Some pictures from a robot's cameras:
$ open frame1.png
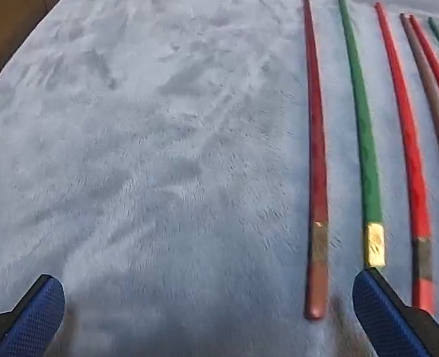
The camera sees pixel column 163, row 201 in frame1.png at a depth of 0.157 m.
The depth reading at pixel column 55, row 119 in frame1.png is 0.187 m.
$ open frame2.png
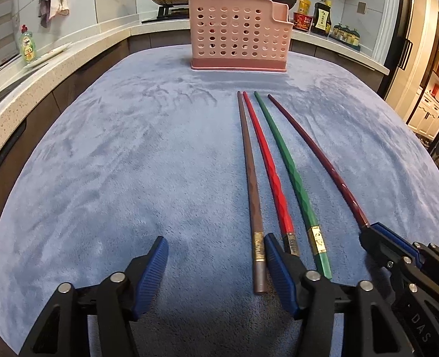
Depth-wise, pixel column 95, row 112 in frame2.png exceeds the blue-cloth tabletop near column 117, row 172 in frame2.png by 0.067 m.
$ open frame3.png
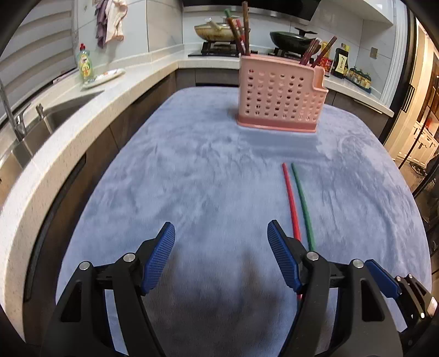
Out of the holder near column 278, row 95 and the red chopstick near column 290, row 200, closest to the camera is the red chopstick.
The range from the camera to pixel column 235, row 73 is 0.657 m.
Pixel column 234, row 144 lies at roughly 0.291 m from the camera.
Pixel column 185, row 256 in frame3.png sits 0.165 m from the camera.
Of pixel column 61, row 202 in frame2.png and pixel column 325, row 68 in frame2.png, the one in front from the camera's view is pixel column 61, row 202 in frame2.png.
